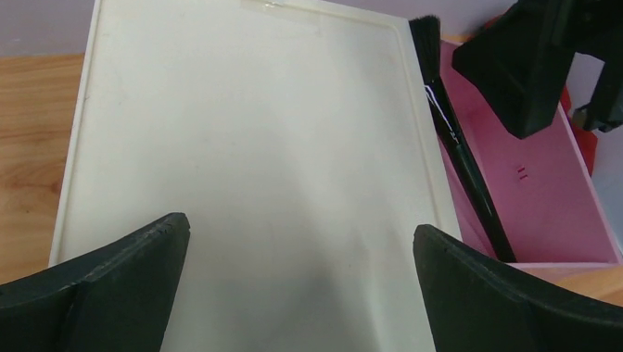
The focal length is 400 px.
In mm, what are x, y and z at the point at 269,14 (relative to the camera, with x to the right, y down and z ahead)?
(-22, -84, 208)

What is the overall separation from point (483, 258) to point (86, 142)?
0.476 feet

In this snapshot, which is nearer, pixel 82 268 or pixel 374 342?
pixel 82 268

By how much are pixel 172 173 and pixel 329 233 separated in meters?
0.069

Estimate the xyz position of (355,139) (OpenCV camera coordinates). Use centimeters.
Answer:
(2.1, -1.8, 19.4)

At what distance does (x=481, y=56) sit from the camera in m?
0.221

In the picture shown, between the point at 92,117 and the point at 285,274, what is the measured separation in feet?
0.327

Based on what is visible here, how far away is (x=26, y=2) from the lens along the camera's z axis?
35.0cm

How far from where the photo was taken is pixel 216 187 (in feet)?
0.532

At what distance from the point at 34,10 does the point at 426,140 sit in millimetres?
375

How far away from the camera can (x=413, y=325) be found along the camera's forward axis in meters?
0.167

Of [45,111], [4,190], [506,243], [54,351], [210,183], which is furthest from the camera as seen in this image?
[45,111]

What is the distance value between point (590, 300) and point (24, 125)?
0.445 m

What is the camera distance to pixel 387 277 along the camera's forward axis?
172mm

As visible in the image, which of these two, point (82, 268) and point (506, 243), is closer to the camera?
point (82, 268)

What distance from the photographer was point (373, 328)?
162 millimetres

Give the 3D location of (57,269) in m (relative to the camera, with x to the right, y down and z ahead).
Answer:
(-0.059, 0.022, 0.090)

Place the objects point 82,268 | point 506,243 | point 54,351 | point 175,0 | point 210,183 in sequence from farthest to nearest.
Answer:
point 506,243, point 175,0, point 210,183, point 82,268, point 54,351

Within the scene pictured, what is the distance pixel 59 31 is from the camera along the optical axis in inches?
15.34

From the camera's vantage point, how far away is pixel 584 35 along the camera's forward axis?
0.164 m

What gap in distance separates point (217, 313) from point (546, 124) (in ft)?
0.581

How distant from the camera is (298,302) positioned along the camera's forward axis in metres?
0.156
